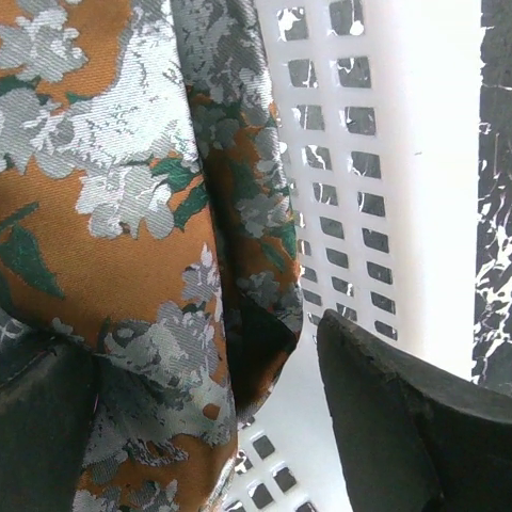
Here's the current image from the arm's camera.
Q: Which way to the fabric at (91,109) from the tool tip, left or right? Answer in a sentence.
A: I'm going with left.
